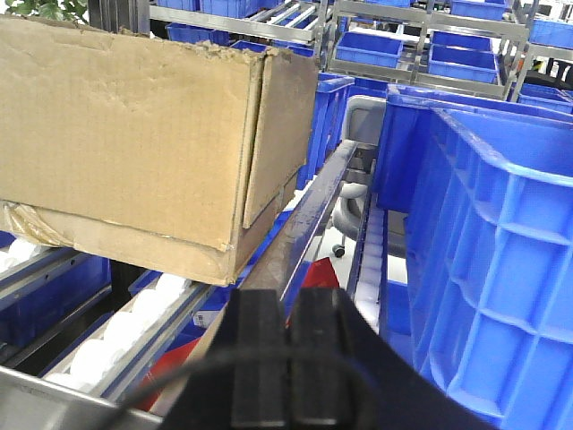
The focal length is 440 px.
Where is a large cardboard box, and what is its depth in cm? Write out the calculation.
Position in the image: (154, 152)
Opposite edges: (133, 263), (159, 40)
Size in the image = √((159 − 133)² + (263 − 40)²) = 225 px
Physical size ≈ 19.2 cm
Distance = focal length × physical size ÷ size in the image = 440 × 19.2 ÷ 225 = 37.5 cm
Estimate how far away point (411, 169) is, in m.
0.66
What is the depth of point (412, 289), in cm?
43.6
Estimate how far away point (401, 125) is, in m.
0.65
